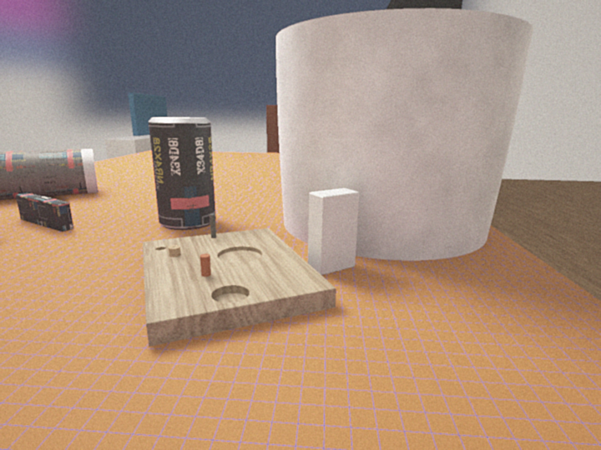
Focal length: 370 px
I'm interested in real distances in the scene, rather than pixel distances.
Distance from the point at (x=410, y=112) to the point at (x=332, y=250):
12.8 cm
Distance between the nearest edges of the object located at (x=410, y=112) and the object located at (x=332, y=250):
1.2 cm
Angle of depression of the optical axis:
17 deg
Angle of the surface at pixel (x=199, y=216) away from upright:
0 deg
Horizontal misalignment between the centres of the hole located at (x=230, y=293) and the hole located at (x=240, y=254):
7.1 cm
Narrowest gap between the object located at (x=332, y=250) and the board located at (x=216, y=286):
0.9 cm
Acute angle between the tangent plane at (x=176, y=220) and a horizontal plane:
90 deg
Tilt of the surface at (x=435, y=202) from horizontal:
87 deg
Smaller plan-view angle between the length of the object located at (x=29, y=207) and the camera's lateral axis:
30 deg
